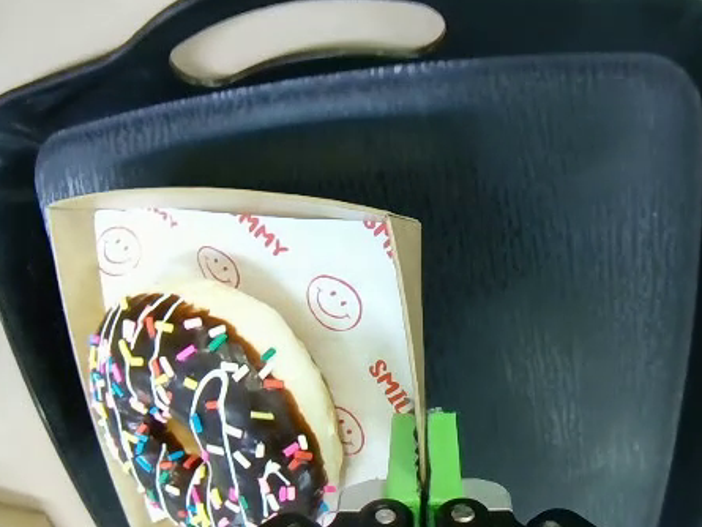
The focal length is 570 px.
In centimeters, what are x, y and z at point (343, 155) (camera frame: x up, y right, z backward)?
(3.5, -0.3, -18.3)

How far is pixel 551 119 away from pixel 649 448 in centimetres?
13.9

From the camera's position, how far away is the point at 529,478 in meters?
0.22

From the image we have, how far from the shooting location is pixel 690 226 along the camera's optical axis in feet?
0.55

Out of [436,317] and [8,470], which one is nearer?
[436,317]

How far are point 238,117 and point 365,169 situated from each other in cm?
4.6

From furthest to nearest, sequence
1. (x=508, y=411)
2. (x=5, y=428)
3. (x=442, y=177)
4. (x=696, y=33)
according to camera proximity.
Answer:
(x=5, y=428)
(x=508, y=411)
(x=442, y=177)
(x=696, y=33)

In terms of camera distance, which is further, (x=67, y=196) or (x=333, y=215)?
(x=67, y=196)

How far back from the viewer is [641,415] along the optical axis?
0.20 metres

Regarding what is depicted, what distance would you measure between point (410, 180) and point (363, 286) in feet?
0.15

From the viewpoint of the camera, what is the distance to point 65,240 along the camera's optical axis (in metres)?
0.18

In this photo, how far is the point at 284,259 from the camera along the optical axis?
158 mm

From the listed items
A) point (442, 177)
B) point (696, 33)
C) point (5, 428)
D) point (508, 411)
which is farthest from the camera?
point (5, 428)

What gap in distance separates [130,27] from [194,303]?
0.345 feet

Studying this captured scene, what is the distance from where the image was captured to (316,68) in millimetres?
174

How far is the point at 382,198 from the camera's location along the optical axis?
0.610 feet

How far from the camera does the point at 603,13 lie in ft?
0.46

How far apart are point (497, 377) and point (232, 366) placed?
0.10 metres

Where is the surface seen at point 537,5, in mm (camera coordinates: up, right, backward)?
(71, 49, -140)

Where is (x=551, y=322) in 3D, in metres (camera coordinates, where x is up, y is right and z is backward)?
(-0.020, 0.070, -0.190)

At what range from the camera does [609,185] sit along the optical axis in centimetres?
17.0

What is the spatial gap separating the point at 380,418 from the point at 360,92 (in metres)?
0.10
